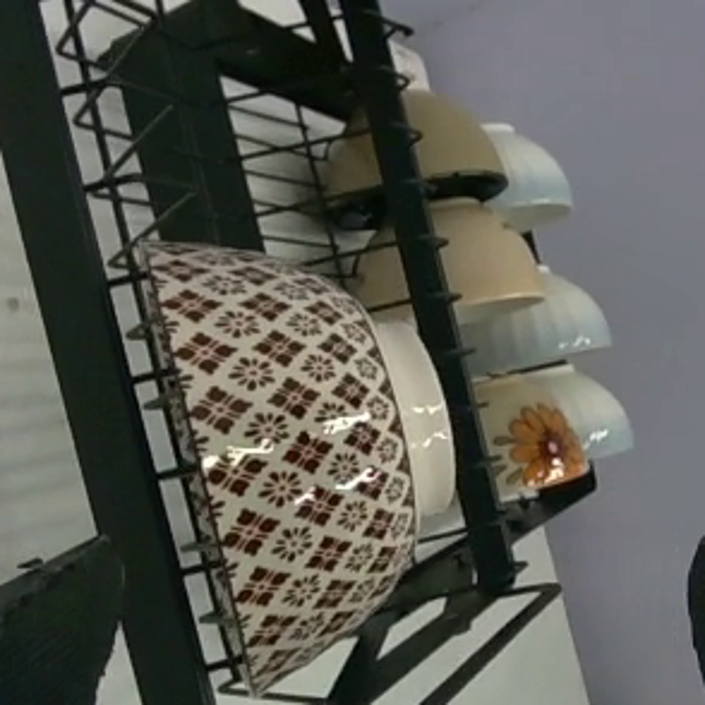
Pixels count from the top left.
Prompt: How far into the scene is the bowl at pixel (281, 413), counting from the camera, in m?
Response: The camera is 0.194 metres from the bowl at pixel (281, 413).

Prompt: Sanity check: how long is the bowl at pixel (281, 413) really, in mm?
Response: It's 94 millimetres long.

